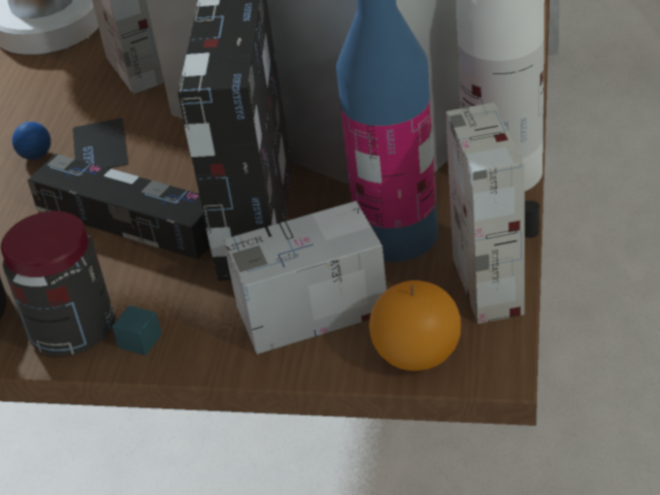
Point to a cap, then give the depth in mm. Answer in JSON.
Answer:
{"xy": [531, 219], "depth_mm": 1136}

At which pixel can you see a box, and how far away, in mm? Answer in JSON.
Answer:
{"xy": [306, 275], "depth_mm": 1037}

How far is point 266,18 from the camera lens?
3.751 feet

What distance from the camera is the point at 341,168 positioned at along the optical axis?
1.228 metres

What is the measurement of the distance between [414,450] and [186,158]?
92.6 cm

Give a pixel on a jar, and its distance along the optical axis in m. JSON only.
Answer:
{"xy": [57, 283], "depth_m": 1.035}

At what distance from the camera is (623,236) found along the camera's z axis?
241.2cm

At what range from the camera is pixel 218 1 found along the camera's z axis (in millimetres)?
1118

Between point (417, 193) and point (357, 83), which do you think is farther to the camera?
point (417, 193)

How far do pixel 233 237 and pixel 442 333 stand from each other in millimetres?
198

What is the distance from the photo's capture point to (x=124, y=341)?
3.562 ft

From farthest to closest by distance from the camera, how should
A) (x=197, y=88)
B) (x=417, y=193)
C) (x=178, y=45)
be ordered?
(x=178, y=45)
(x=417, y=193)
(x=197, y=88)

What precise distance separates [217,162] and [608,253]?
1.460 m

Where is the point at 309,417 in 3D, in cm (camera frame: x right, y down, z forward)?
(-3.4, 28.7, 214.7)

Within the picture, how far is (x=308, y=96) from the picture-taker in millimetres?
1196

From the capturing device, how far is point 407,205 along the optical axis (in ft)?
3.624

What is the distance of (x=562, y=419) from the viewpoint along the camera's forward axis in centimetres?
208.9

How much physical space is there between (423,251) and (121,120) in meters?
0.400

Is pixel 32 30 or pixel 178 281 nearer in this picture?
pixel 178 281

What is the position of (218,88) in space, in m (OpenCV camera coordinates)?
(-0.089, -0.127, 1.013)
